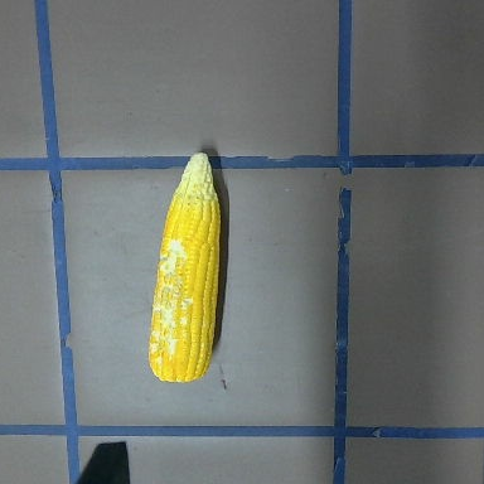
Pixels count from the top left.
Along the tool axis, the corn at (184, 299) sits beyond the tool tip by 12 in.
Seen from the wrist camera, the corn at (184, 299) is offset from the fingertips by 3 in to the left.
